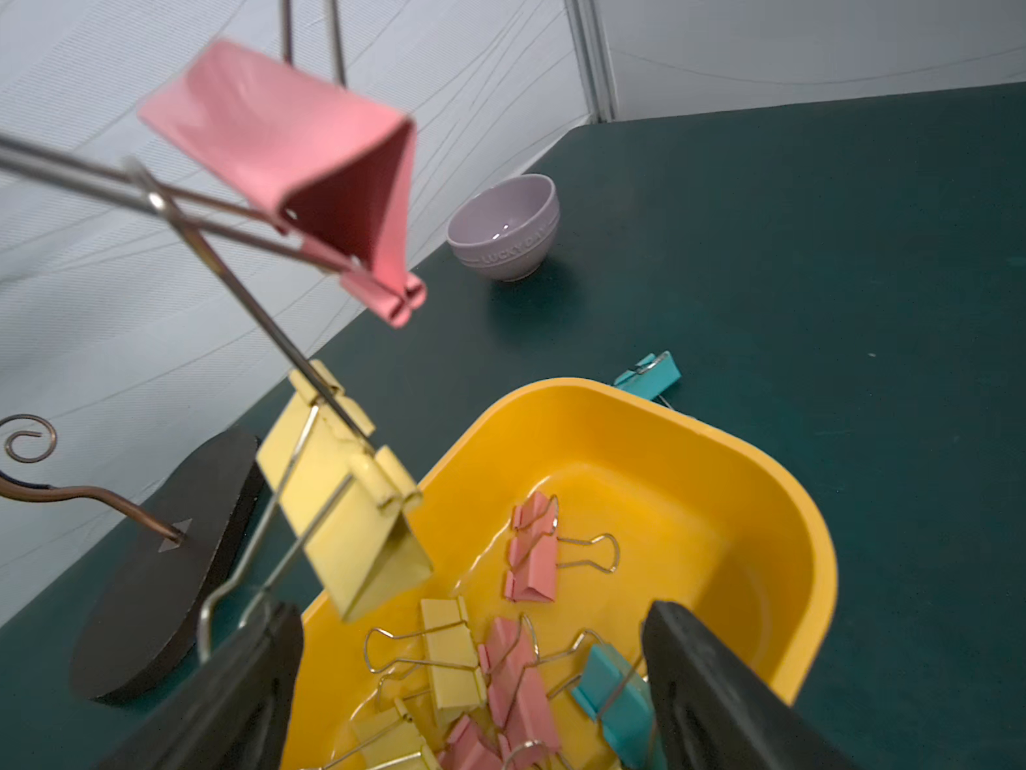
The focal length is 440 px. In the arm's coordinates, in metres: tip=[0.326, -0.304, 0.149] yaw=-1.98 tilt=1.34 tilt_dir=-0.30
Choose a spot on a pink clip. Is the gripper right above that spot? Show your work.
Pink clip: pixel (469, 759)
Going straight down, the gripper lands at: (607, 756)
Error right in the image: about -0.054 m
Error up in the image: about 0.001 m
Image right, in the arm's axes = (cos(yaw), sin(yaw)) = (cos(-1.98), sin(-1.98)) = (-0.398, -0.917)
Image up, in the arm's axes = (-sin(yaw), cos(yaw)) = (0.917, -0.398)
Move = error right * image right + error up * image up = -0.054 * (-0.398, -0.917) + 0.001 * (0.917, -0.398) = (0.022, 0.049) m
Target = tip + move = (0.326, -0.304) + (0.022, 0.049) = (0.348, -0.255) m
Length of the move = sqrt(0.022^2 + 0.049^2) = 0.054 m
Lined up (within 0.02 m)? 0.054 >= 0.02, so no
